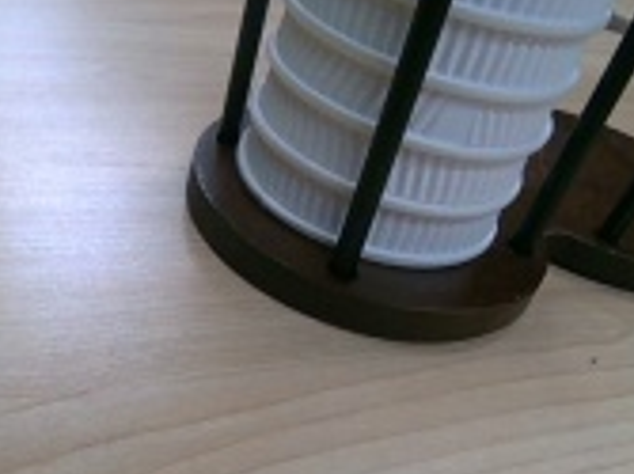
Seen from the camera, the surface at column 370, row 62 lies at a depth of 19.7 cm.
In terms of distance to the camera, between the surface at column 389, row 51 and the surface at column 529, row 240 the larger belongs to the surface at column 529, row 240.
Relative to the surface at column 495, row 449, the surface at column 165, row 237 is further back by 3.0 cm.
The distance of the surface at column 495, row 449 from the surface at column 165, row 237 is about 10.0 cm.
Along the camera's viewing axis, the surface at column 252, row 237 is 21.6 cm out.
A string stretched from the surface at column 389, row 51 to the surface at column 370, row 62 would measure 0.5 cm.
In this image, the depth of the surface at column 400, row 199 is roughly 21.2 cm.
